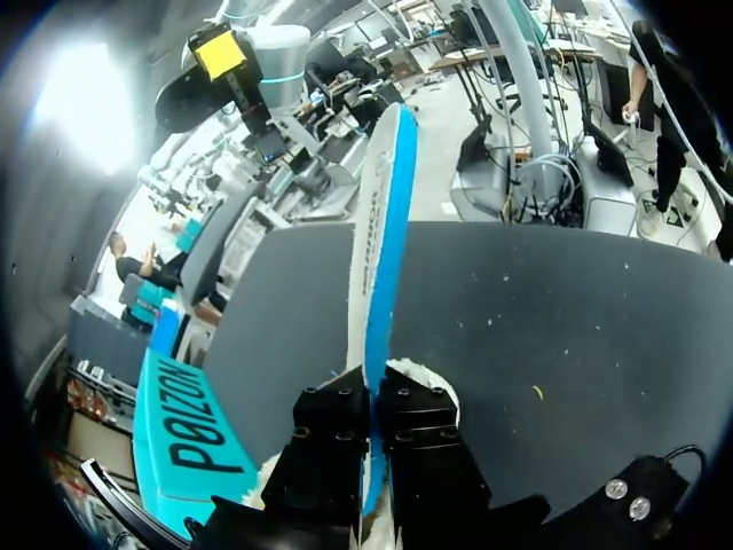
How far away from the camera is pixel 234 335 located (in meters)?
0.420

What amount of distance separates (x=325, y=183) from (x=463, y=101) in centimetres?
167.5

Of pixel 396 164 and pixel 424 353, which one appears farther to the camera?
pixel 424 353

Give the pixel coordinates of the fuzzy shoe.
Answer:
(426, 378)

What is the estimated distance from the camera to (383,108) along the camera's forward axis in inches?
62.49

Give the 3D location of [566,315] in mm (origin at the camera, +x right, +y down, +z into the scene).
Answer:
(153, 26, 147)

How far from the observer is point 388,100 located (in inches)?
62.76

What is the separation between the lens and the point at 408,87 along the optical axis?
2.836 metres

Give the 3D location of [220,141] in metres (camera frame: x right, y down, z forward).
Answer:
(-1.210, -1.109, 1.374)

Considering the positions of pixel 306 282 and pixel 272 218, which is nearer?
pixel 306 282

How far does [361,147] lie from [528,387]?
6.594 ft

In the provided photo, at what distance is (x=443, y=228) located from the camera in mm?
260

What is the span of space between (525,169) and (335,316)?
83.5 centimetres

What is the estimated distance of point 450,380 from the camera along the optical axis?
0.180 meters

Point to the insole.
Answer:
[378, 218]

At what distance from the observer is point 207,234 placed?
4.468ft

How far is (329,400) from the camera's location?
0.252 ft

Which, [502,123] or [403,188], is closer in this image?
[403,188]

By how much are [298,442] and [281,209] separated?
2.966 m
